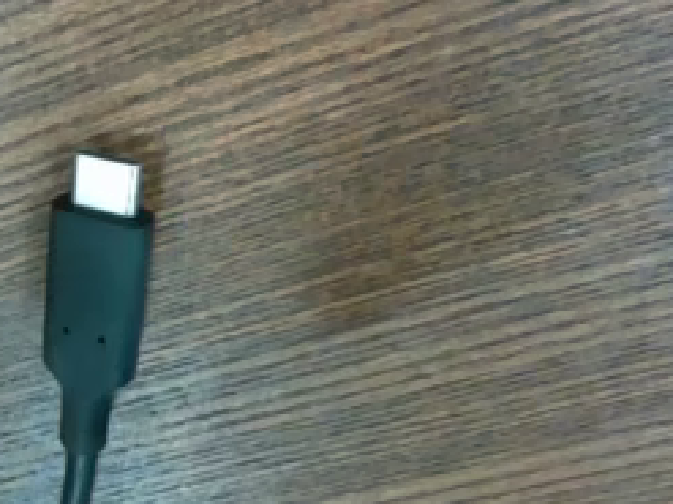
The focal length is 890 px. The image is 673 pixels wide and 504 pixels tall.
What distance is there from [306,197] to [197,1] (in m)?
0.026

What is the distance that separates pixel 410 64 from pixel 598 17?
0.020 metres

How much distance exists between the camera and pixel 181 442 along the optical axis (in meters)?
0.121

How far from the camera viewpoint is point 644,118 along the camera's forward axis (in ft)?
0.350

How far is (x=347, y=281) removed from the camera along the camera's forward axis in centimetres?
11.2

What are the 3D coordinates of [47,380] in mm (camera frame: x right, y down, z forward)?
(-39, 17, 115)

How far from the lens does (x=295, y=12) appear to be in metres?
0.098

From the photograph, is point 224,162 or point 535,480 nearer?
point 224,162

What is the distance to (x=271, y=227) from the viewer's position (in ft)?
0.355

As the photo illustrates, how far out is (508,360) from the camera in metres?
0.119

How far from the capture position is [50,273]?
0.340 ft

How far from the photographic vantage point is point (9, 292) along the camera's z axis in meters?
0.109

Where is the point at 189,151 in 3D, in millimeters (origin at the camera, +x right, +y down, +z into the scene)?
(-17, -12, 103)

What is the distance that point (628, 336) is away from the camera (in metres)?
0.119

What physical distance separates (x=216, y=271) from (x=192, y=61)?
2.7cm

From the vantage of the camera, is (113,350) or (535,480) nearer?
(113,350)

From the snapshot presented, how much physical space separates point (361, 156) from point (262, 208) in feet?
0.043

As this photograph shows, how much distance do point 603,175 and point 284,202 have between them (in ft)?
0.118

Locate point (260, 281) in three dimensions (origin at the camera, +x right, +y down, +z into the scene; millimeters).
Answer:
(-10, 4, 111)

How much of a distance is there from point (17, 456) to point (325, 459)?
0.043 m
